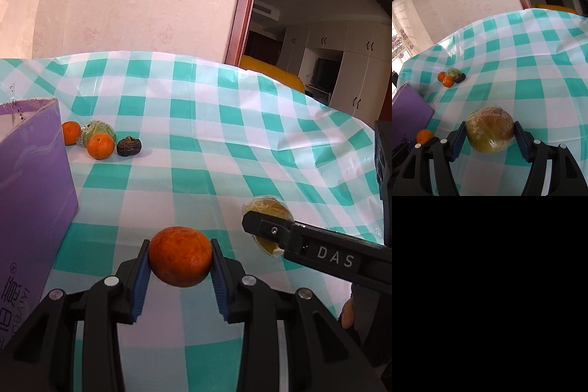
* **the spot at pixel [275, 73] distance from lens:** 120.6 centimetres
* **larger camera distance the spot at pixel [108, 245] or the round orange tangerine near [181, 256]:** the spot at pixel [108, 245]
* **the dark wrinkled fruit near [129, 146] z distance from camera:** 27.0 centimetres
